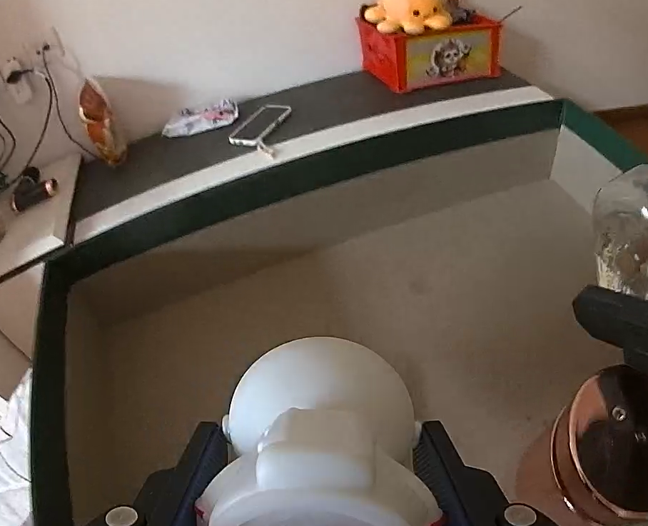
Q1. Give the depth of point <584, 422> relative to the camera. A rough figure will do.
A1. 9 centimetres

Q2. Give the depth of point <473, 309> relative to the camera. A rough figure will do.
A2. 18 centimetres

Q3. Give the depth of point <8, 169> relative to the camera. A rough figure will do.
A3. 92 centimetres

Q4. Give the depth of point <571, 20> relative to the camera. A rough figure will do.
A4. 120 centimetres

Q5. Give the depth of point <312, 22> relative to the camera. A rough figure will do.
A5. 101 centimetres

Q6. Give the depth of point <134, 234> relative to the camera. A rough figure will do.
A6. 18 centimetres

